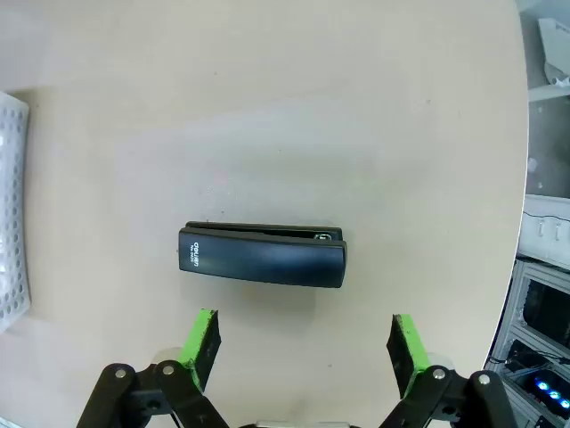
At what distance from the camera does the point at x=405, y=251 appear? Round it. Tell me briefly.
In this image, the depth of the point at x=405, y=251 is roughly 0.23 meters.

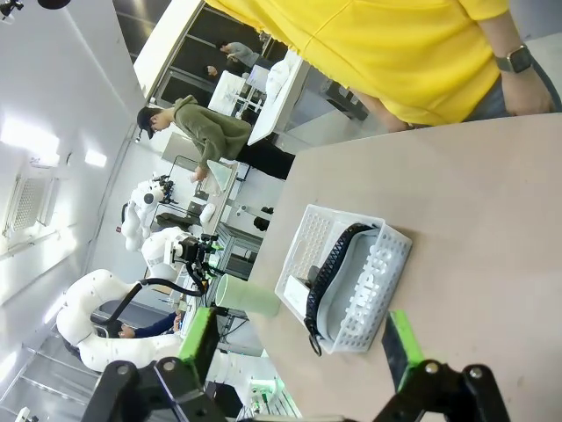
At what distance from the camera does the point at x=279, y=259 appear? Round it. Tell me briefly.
In this image, the depth of the point at x=279, y=259 is roughly 0.80 meters.

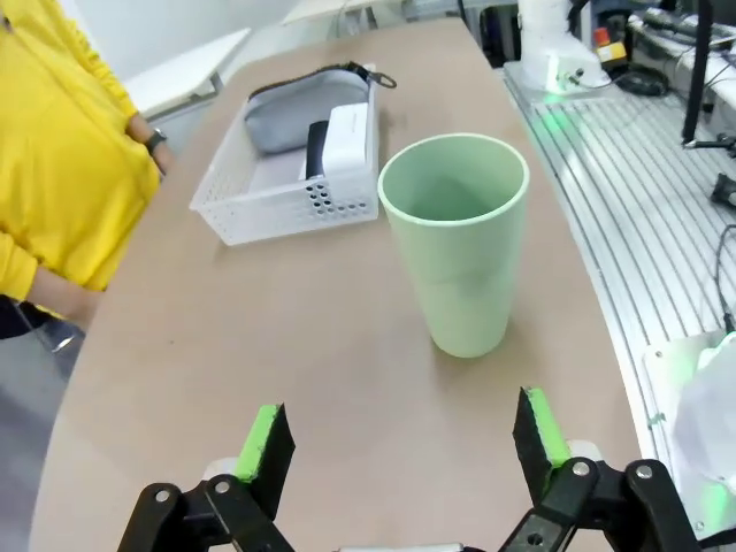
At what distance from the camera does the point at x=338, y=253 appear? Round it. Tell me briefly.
In this image, the depth of the point at x=338, y=253 is roughly 0.44 meters.

